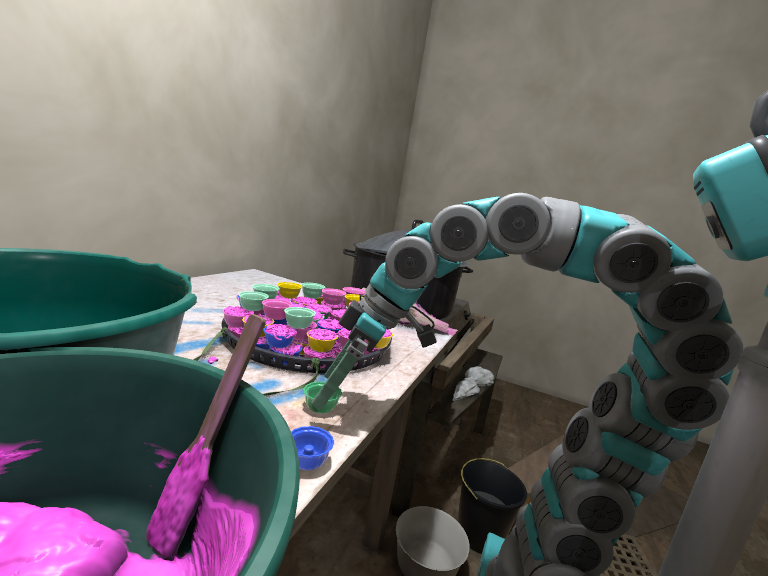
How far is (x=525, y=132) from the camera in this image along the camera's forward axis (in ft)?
7.887

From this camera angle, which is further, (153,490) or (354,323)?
(354,323)

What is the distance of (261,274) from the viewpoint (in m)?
1.372

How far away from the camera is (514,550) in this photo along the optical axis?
65.9cm

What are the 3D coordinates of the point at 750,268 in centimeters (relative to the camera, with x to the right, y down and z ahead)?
(198.9, -10.6, 207.4)

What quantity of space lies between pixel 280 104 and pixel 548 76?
1.736 metres

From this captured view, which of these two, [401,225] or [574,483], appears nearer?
[574,483]

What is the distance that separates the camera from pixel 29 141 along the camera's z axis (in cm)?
79.9

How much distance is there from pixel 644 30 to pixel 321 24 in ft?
5.937

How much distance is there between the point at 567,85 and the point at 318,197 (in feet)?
5.483

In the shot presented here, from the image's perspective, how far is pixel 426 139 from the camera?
2.649 meters

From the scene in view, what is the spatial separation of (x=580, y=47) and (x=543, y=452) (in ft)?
7.454

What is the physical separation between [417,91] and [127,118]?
6.871ft

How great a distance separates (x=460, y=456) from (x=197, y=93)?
5.713 feet

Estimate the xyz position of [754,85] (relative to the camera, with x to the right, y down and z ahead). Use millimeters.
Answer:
(1905, -1041, 1964)

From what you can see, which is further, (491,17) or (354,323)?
(491,17)

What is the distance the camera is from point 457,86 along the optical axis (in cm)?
252.1

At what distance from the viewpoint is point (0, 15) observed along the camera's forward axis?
28.25 inches

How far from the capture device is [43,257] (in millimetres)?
633

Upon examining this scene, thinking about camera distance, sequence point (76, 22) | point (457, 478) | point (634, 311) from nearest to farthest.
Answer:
point (634, 311) → point (76, 22) → point (457, 478)

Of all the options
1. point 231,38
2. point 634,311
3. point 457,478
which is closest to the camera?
point 634,311

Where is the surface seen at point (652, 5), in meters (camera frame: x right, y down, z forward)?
(1.459, -1.535, 2.076)

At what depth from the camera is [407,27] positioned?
2265mm
